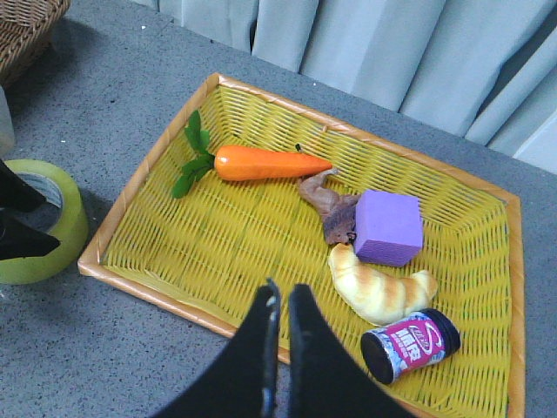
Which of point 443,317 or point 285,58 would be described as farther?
point 285,58

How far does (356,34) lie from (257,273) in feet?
1.153

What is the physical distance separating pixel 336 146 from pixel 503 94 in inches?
9.65

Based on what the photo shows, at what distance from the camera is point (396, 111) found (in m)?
0.649

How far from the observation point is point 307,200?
490 millimetres

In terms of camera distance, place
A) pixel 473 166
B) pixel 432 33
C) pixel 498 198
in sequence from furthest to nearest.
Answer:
pixel 473 166 > pixel 432 33 > pixel 498 198

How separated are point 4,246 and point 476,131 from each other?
1.948 ft

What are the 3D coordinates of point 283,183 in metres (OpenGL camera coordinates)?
(0.002, 0.020, -0.516)

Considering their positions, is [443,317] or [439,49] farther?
[439,49]

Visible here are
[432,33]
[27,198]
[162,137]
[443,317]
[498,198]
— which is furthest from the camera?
[432,33]

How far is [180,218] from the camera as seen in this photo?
45.6 cm

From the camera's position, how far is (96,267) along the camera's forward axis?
13.93 inches

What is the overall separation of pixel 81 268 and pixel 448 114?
0.524 m

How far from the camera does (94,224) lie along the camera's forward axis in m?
0.445

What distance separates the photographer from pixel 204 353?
1.302 feet

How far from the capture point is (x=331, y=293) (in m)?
0.449

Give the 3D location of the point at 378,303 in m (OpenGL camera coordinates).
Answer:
(0.093, -0.100, -0.413)

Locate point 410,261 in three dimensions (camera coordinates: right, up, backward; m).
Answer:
(0.148, -0.071, -0.491)

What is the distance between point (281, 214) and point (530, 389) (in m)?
0.317

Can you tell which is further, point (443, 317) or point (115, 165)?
point (115, 165)

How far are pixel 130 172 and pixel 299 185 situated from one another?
0.195m

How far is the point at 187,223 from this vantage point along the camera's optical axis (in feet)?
1.492

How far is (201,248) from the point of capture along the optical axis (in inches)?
17.51
